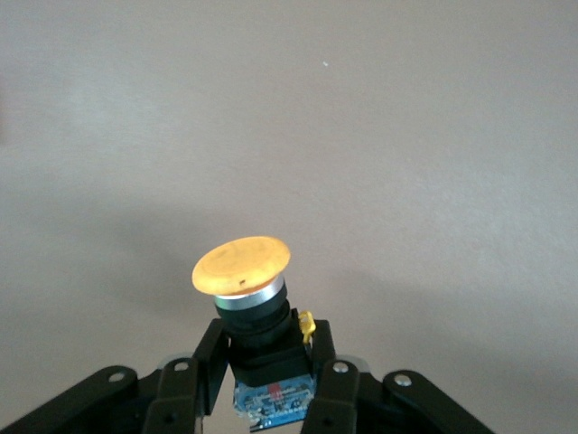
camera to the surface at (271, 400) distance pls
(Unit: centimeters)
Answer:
It's 14.2 cm away.
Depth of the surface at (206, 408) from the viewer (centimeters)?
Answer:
Estimated at 12.5 cm.
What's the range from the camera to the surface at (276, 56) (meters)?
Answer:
Its depth is about 0.294 m.
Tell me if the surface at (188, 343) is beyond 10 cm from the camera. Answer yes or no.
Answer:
Yes
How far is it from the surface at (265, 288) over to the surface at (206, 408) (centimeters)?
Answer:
4.8 cm
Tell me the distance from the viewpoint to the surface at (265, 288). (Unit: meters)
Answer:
I'd say 0.126 m.
